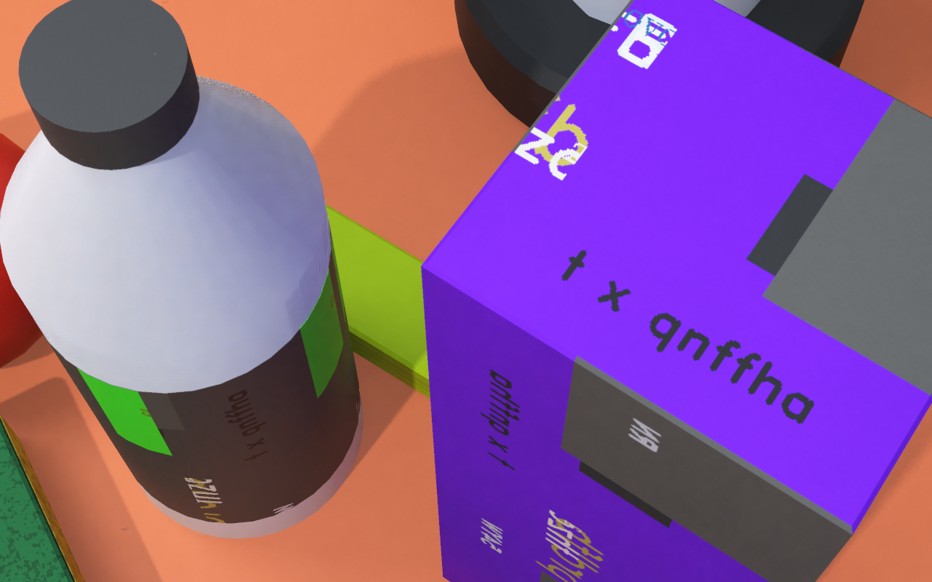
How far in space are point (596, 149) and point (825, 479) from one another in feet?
0.215

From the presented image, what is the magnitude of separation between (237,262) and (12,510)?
134 mm

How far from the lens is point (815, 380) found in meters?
0.230

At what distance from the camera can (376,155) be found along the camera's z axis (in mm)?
472

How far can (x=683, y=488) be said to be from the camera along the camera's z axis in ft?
0.811

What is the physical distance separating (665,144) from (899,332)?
0.159ft

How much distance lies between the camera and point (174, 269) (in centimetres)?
29.2

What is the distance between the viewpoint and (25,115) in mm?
479

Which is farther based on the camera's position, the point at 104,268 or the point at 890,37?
the point at 890,37

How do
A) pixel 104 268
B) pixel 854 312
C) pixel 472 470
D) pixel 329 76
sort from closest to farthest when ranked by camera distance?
1. pixel 854 312
2. pixel 104 268
3. pixel 472 470
4. pixel 329 76

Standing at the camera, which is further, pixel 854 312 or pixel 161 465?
pixel 161 465

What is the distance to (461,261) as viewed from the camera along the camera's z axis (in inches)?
9.42

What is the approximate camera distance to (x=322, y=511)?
422 mm

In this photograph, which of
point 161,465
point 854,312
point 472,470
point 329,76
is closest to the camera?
point 854,312

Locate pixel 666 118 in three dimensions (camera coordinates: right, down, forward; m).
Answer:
(0.034, -0.029, 0.251)

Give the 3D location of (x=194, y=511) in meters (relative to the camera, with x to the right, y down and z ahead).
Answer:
(-0.072, 0.058, 0.398)

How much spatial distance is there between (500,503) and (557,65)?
0.553 ft

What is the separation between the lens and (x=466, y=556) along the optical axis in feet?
1.238

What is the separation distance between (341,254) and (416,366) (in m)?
0.042

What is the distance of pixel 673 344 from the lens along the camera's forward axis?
23.3 centimetres

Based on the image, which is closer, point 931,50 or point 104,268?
point 104,268

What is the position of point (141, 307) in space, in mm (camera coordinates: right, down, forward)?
(-64, 3, 295)

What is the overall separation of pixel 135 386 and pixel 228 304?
0.108ft
